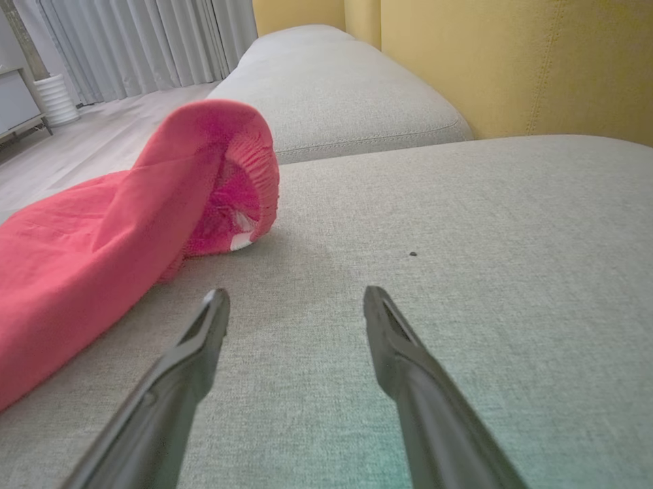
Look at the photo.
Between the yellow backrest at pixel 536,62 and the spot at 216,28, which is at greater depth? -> The spot at 216,28 sits farther back.
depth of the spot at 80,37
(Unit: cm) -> 302.5 centimeters from the camera.
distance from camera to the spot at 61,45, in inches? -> 119.6 inches, roughly.
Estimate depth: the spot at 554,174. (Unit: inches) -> It's roughly 11.4 inches from the lens.
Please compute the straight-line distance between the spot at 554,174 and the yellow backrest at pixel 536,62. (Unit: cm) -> 27.2 centimeters or so.
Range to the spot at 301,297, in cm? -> Roughly 18.7 centimeters from the viewpoint.
